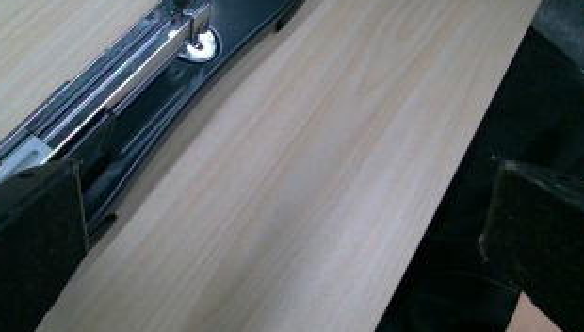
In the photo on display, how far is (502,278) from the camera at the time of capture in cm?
21.3

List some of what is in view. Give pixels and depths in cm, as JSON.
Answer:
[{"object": "open staple channel", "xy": [112, 76], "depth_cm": 15.0}]

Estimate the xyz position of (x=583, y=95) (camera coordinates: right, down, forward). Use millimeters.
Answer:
(206, -50, 309)

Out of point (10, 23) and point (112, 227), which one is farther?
point (10, 23)

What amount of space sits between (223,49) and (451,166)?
0.439 feet

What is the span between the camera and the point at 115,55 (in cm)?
15.3

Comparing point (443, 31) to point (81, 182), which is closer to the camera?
point (81, 182)

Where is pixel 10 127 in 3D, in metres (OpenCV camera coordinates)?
(-0.128, -0.018, 0.175)

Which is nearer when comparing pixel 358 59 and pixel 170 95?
pixel 170 95

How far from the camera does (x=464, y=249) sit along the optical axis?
0.772 ft

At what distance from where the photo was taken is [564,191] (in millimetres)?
79

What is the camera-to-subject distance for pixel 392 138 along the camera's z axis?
0.22m

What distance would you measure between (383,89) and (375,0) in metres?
0.06

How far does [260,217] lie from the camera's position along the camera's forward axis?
0.622 ft

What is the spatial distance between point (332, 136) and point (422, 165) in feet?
0.17

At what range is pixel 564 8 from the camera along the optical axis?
118.0 cm

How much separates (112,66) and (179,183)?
6.0cm

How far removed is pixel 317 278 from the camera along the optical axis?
7.35 inches
